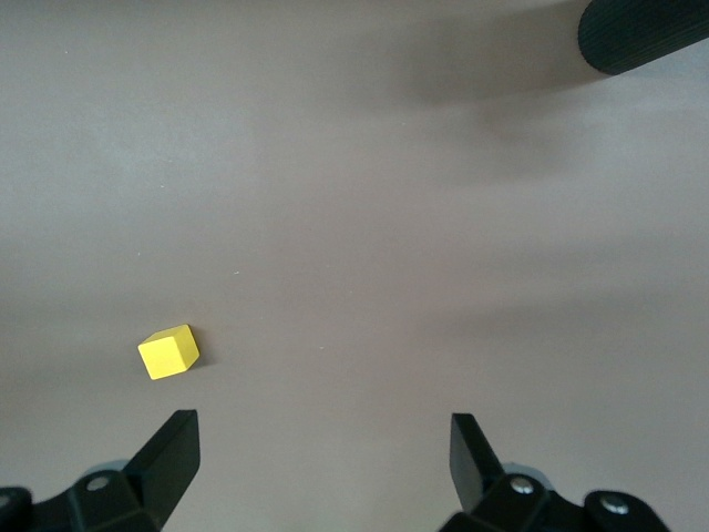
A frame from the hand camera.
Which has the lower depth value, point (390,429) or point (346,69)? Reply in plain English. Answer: Point (346,69) is closer to the camera.
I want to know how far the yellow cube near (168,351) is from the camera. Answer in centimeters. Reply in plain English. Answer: The yellow cube near (168,351) sits about 53.3 centimeters away.
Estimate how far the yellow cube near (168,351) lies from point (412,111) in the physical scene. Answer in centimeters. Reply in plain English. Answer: My estimate is 42.5 centimeters.
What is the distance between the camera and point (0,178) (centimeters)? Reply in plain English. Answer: Somewhere near 54.4 centimeters.
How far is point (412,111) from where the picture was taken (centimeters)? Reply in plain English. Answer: I'd say 52.6 centimeters.
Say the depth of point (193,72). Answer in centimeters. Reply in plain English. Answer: It's 51.8 centimeters away.
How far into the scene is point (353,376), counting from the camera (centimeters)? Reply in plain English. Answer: Somewhere near 59.5 centimeters.
